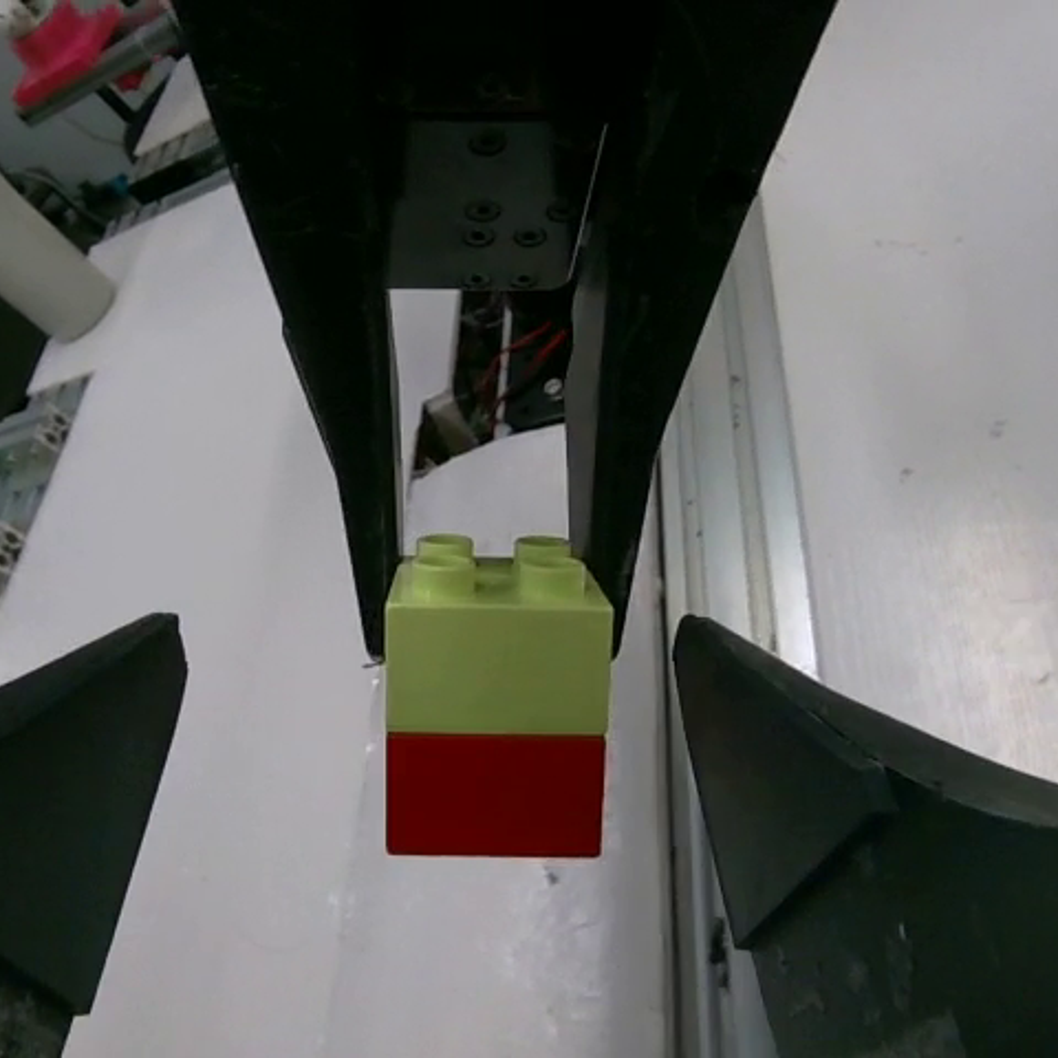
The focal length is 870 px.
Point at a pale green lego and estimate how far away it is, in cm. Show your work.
Position in the image: (497, 640)
Endpoints: (386, 634), (609, 634)
Apparent span = 609 − 386 = 223 px
Actual span ≈ 3.1 cm
Depth = focal length × actual span / apparent span = 870 × 3.1 / 223 = 12.1 cm
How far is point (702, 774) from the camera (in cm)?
13.3
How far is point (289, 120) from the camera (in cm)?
11.1
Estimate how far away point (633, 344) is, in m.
0.13
